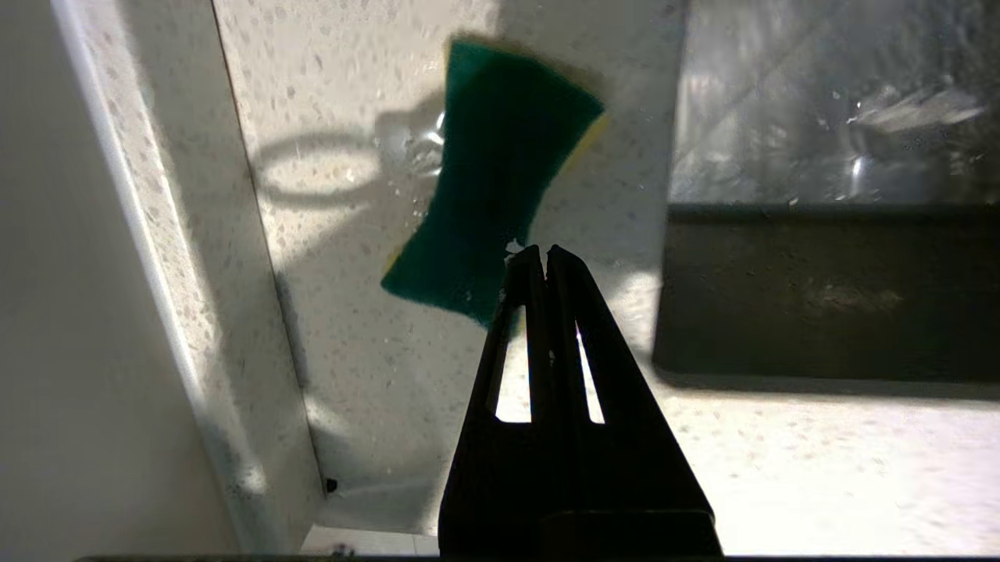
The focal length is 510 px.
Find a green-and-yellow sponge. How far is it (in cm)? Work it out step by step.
Pixel: (500, 187)
Edges: (447, 310), (534, 59)
Size in pixels = √((534 - 447)² + (310 - 59)²) = 266 px
Real size ≈ 9.7 cm
Distance = focal length × real size / size in pixels = 510 × 9.7 / 266 = 18.6 cm
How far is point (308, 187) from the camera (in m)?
0.202
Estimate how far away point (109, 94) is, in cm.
14.8
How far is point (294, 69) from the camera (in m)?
0.184
